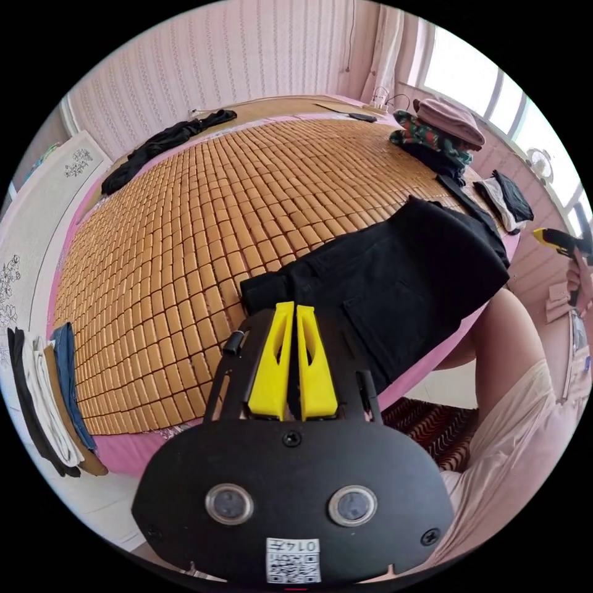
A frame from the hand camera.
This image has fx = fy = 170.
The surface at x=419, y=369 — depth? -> approx. 27.4 centimetres
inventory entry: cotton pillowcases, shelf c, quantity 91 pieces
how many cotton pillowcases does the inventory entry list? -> the entry lists 91 pieces.
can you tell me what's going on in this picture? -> a fisheye view shows a black gripper with yellow fingers over a bed covered with a tan tiled mat, with dark clothing and folded piles around it and a person sitting at the right.
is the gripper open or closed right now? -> closed, or very nearly so
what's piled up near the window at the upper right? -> it's a stack of folded clothes or fabric, with a pinkish piece on top.
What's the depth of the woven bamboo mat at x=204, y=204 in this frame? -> approx. 38.2 centimetres
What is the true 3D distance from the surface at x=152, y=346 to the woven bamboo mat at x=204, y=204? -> approx. 36.9 centimetres
